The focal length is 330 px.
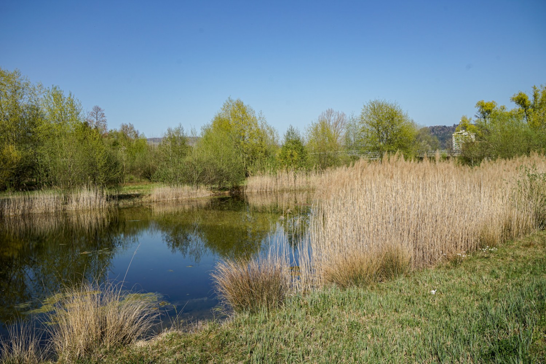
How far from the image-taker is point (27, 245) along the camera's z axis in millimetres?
11664

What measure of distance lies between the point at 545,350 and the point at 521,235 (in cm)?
628

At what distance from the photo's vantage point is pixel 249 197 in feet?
79.0

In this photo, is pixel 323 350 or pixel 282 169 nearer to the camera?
pixel 323 350

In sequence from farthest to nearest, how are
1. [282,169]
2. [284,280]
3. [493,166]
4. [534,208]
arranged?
[282,169], [493,166], [534,208], [284,280]

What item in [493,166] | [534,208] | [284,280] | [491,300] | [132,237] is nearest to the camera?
[491,300]

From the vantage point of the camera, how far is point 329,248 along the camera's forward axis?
6461 mm

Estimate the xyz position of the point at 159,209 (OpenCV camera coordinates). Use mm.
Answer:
(-6544, 1602, 19188)

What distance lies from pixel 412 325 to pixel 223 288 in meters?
2.95

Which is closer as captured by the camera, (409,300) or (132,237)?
(409,300)

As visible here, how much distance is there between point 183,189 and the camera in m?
23.6

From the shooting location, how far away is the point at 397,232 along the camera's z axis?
6.90 meters

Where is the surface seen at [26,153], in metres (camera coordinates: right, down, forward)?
(-13.55, -1.57, 18.36)

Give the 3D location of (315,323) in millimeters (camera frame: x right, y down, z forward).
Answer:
(533, 1758, 4156)

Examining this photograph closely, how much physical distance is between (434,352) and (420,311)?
102cm

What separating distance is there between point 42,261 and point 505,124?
25.6m

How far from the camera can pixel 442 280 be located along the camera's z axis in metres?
5.32

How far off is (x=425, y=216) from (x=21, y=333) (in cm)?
711

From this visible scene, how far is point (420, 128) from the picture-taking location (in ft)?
204

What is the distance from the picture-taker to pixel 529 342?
301 cm

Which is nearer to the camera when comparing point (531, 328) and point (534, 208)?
point (531, 328)

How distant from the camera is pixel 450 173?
341 inches

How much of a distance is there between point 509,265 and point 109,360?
20.7 feet
